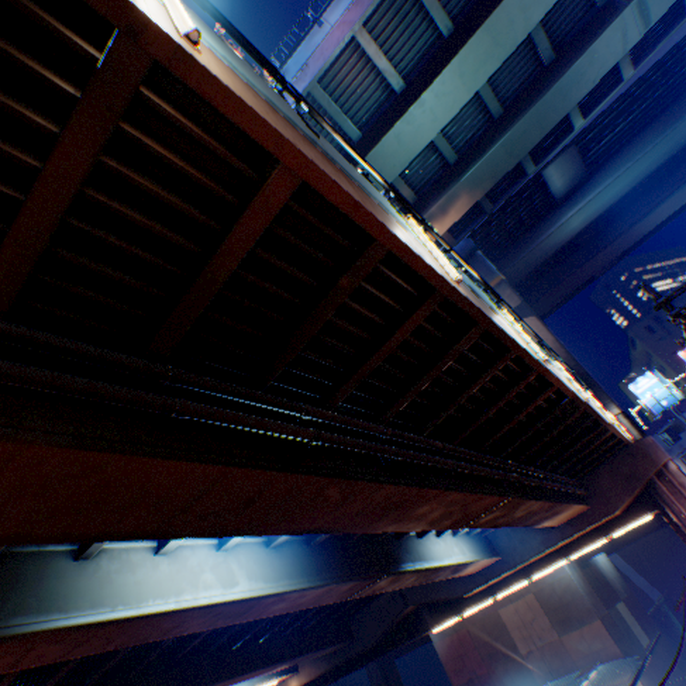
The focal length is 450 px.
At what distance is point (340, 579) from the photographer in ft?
45.6

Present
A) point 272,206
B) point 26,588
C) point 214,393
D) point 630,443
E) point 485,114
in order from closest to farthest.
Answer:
point 272,206 < point 214,393 < point 26,588 < point 630,443 < point 485,114

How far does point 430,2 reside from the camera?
1887cm

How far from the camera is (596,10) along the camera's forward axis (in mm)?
21821

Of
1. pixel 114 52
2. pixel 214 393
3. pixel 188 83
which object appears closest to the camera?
pixel 114 52

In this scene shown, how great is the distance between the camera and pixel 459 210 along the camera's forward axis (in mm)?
25752

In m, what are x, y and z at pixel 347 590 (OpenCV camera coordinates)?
(0.15, 8.78, 15.37)

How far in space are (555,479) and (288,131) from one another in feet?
67.8

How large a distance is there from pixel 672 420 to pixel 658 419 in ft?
5.28

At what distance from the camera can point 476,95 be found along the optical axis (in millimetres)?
22805

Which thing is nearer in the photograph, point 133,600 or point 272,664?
point 133,600

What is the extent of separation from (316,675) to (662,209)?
42.3m

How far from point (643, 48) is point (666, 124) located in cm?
702

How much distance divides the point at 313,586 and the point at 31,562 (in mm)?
7556

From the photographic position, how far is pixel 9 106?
149 inches

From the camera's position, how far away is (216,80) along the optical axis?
13.4ft

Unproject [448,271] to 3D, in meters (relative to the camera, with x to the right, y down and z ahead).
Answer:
(1.80, -1.20, 7.78)

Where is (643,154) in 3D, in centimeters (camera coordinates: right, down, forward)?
(1940, -1210, 3018)

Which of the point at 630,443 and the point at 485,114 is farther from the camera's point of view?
the point at 485,114

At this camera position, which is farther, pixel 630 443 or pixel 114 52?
pixel 630 443

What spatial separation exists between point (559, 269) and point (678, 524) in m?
22.9

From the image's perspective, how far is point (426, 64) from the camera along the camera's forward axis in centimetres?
2042

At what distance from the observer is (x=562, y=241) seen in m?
33.7
